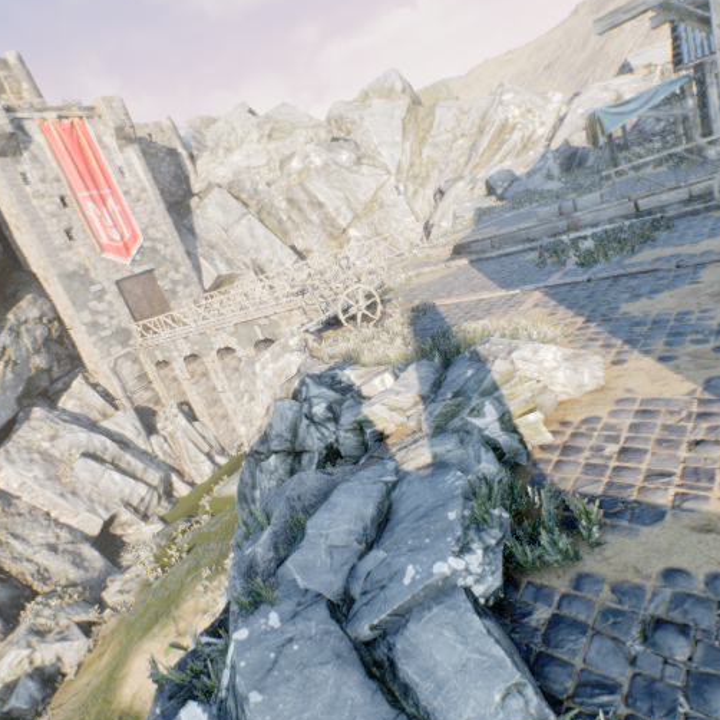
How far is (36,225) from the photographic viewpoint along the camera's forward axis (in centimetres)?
2372

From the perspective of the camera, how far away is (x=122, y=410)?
84.6 feet

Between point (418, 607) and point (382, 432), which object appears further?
point (382, 432)

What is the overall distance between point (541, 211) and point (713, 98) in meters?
6.96

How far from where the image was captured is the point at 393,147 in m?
36.4

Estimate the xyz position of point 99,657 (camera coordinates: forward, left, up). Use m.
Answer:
(15.80, 9.18, -10.43)

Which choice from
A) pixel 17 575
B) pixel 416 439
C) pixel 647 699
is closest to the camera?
pixel 647 699

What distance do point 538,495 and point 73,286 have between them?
28.0 meters

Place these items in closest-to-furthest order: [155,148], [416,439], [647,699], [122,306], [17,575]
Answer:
[647,699]
[416,439]
[17,575]
[122,306]
[155,148]

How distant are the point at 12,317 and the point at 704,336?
28539 mm

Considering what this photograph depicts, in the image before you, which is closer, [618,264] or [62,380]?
[618,264]

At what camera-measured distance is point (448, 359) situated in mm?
7645

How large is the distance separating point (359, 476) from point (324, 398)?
3.00 metres

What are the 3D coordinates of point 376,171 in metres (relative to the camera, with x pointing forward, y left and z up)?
(36.06, -1.20, 14.96)

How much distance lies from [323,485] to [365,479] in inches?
23.8

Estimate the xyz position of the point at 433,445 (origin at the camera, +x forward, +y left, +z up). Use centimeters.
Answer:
(513, -79, -93)

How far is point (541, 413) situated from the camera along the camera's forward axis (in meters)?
5.47

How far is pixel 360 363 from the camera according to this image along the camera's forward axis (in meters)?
8.84

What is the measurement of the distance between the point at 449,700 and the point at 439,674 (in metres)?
0.15

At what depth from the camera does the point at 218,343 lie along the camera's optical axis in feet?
79.1

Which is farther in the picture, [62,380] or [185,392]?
[185,392]

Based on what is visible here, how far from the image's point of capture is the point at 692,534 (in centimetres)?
351

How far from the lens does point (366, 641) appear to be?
3274 millimetres
